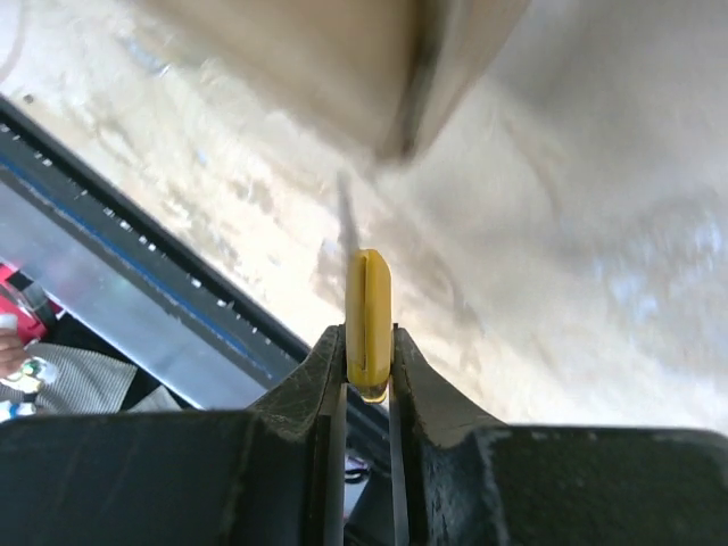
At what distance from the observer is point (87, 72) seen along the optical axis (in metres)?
0.21

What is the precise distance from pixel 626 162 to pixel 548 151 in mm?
20

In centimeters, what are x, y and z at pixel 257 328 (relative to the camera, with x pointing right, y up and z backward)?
(-9.1, -3.8, -35.5)

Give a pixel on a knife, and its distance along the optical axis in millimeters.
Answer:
[367, 307], 111 millimeters

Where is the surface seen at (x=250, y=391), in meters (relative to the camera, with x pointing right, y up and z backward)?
(-0.137, -0.125, -0.500)

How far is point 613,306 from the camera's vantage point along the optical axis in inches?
5.99

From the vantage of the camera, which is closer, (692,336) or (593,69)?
(593,69)

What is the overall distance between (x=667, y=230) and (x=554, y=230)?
0.100 feet

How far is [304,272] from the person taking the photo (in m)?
0.25

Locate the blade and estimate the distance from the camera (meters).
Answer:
(342,216), 0.194 meters

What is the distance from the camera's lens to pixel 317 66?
5.58 inches

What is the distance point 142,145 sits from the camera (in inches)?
9.29

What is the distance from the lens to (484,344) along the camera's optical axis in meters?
0.21

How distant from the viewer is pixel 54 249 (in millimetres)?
486

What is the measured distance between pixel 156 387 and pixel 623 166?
104.8 cm

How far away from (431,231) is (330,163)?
0.154 feet

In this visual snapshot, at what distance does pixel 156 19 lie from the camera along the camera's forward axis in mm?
163

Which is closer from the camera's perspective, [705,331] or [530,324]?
[705,331]

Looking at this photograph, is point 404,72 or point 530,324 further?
point 530,324
